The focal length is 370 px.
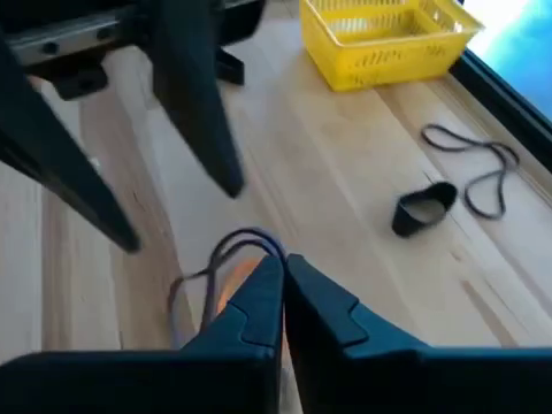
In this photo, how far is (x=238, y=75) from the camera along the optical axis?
1.162 ft

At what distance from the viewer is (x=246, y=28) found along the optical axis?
0.623 feet

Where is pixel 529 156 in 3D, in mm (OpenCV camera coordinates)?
(222, -44, 342)

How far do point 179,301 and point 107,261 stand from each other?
0.06m

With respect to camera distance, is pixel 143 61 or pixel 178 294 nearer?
pixel 178 294

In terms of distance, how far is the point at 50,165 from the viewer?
101 mm

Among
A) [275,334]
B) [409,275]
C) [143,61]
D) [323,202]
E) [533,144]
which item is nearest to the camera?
[275,334]

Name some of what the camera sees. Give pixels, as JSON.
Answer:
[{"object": "orange band", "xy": [235, 276]}, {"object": "dark rubber band", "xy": [246, 240]}]

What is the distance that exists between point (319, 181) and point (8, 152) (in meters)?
0.22

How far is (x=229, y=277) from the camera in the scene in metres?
0.24

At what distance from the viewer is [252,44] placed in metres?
0.41

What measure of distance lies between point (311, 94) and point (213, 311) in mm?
231

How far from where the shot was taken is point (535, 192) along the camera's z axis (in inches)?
12.50

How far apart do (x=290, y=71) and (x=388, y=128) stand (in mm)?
115

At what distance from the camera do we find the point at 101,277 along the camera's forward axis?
0.23 m

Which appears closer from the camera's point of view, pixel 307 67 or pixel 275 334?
pixel 275 334

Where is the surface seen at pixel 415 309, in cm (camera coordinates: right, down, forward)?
(9.0, 6.6, 24.6)

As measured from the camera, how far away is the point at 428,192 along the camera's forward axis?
0.28 m
